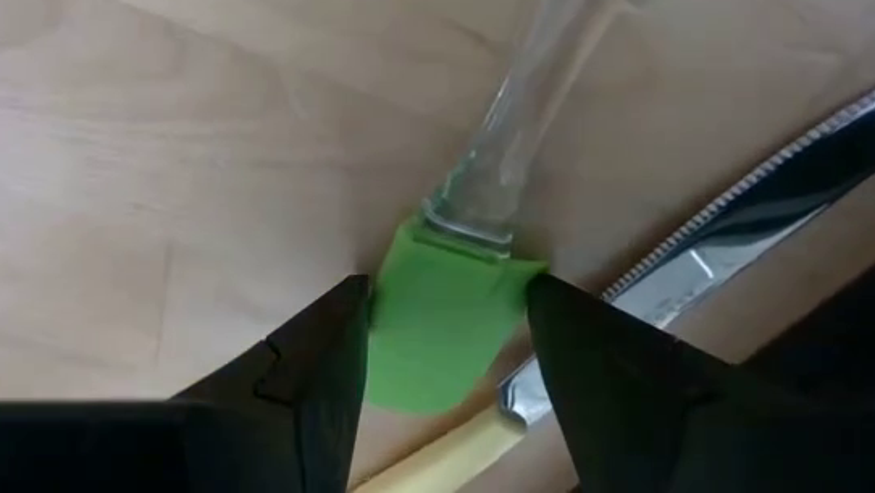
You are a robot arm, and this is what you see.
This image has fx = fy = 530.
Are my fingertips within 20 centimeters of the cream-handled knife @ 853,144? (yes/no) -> Yes
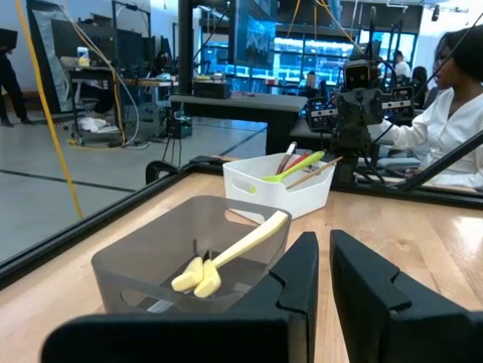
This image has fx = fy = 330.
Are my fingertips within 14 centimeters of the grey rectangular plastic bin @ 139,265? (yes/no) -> No
